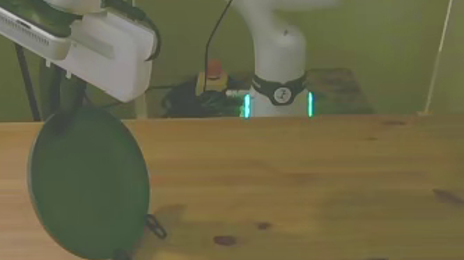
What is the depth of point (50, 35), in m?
0.570
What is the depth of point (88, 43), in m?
0.554
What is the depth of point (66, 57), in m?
0.573
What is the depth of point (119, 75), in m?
0.550
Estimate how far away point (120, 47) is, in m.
0.533
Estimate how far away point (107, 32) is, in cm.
53.2
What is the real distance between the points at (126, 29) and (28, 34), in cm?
12.8
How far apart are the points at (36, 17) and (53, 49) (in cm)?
3.6
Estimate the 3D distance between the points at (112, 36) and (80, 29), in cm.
4.2
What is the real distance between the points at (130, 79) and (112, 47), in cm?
3.6
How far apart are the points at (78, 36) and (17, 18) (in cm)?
8.0
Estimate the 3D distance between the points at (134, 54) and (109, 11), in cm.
5.2
